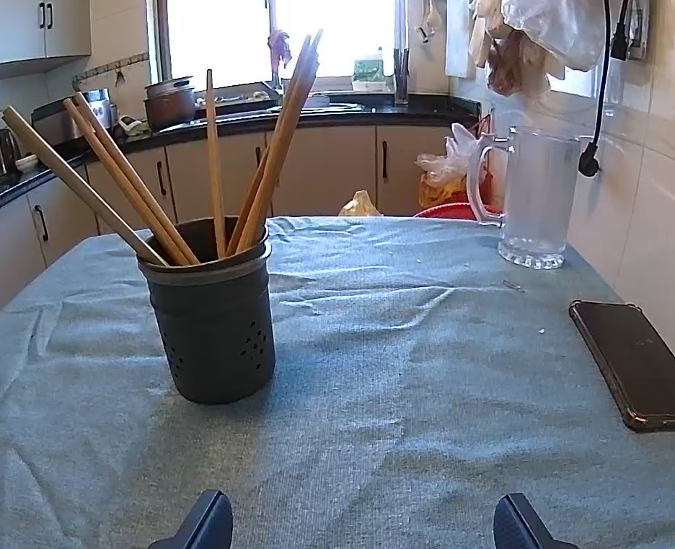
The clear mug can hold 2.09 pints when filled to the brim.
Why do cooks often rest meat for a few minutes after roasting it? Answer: Resting lets the juices settle back through the meat, so less runs out when it is cut.
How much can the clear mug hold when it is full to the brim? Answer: The clear mug can hold 2.09 pints.
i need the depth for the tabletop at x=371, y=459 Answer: About 23 cm
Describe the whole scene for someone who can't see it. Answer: A table covered in blue cloth holds a dark cup of wooden sticks, a clear mug with a handle and a phone lying flat. Behind it is a kitchen with wooden cabinets, a dark countertop and a bright window. Plastic bags hang on the tiled wall to the right.
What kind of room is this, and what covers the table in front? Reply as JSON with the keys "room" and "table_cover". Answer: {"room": "kitchen", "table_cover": "blue cloth"}
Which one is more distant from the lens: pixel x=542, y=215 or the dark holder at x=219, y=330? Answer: Pixel x=542, y=215
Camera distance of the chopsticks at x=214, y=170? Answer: About 30 cm
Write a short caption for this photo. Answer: Table with utensils in a kitchen
